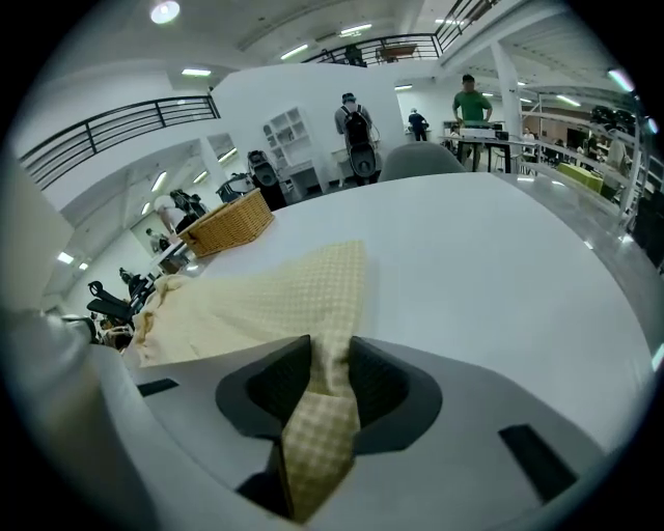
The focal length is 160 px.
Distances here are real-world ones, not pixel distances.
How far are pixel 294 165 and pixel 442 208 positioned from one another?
3468mm

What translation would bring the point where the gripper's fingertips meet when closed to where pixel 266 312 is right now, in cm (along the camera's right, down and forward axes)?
(-6.7, 0.4, 5.7)

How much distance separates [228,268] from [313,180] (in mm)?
3911

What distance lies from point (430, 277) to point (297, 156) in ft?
12.783

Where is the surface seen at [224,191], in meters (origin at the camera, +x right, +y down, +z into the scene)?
(-2.186, -1.438, 2.675)

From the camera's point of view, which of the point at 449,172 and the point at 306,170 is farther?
the point at 306,170

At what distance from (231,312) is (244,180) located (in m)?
3.515

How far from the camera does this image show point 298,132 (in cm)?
271.4

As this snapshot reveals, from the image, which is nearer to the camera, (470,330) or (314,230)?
(470,330)

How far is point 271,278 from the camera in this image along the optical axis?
20.1 cm

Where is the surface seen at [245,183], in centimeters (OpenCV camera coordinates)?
(-177.4, -161.7, 278.3)

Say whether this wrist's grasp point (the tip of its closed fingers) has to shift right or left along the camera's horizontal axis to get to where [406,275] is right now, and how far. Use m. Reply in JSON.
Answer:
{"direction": "right", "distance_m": 0.081}

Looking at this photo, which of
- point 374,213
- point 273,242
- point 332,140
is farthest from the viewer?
point 332,140

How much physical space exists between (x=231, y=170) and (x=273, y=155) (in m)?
3.126

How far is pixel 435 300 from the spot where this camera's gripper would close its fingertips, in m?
0.098

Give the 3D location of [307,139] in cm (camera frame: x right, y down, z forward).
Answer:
(-50.9, -258.7, 279.9)

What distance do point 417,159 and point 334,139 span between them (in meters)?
3.144

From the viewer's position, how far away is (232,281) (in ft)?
0.746

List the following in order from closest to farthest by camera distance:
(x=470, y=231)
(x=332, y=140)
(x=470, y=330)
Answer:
(x=470, y=330), (x=470, y=231), (x=332, y=140)

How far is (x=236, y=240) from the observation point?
347 mm

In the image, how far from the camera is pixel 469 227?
0.163 metres

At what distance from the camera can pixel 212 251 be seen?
0.393m

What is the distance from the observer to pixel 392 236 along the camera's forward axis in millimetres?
198

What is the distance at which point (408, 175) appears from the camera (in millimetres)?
529

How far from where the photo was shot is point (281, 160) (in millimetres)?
3163
